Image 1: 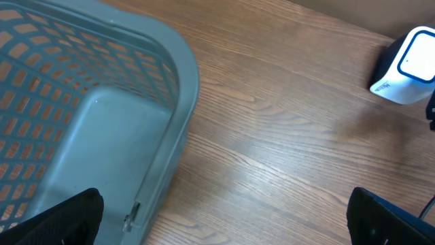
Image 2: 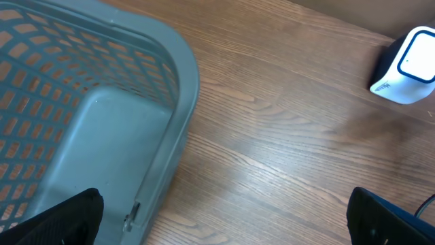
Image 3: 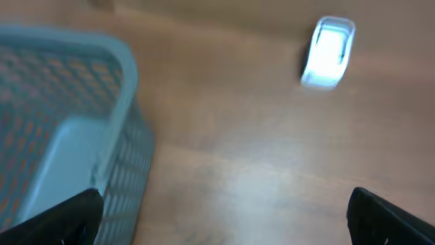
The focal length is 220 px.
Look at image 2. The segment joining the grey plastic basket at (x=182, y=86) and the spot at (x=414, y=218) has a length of 16.7 cm.
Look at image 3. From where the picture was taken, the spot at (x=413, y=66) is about 59.1 cm away.
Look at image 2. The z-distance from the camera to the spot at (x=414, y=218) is 6.7 cm.
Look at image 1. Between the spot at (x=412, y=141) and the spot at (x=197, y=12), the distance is 54.6 cm.
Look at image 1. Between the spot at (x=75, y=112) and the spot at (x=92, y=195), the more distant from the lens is the spot at (x=75, y=112).
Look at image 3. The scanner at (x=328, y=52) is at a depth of 52.0 cm.
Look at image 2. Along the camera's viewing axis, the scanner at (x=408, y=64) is 41.3 cm out.
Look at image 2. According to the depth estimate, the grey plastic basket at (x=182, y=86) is 19.3 cm from the camera.
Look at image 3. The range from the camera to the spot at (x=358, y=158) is 50.5 cm.
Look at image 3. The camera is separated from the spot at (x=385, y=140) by 51.9 cm.
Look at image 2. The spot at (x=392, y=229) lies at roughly 7.0 cm from the camera.
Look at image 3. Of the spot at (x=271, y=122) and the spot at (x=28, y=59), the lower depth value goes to the spot at (x=28, y=59).
